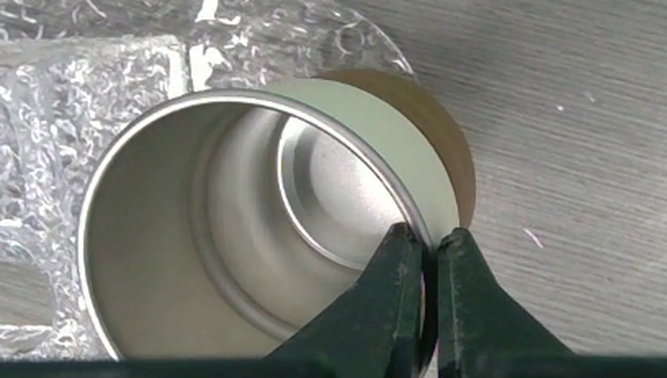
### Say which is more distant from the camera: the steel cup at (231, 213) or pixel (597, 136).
Pixel (597, 136) is more distant.

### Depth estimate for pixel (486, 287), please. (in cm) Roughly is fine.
I'd say 10 centimeters.

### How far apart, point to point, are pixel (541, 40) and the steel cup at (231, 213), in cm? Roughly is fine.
~13 centimeters

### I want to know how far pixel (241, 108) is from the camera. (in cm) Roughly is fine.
That's 17 centimeters.

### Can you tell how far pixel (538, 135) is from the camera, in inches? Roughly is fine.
About 10 inches from the camera.

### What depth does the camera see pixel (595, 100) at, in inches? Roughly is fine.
Maybe 10 inches.

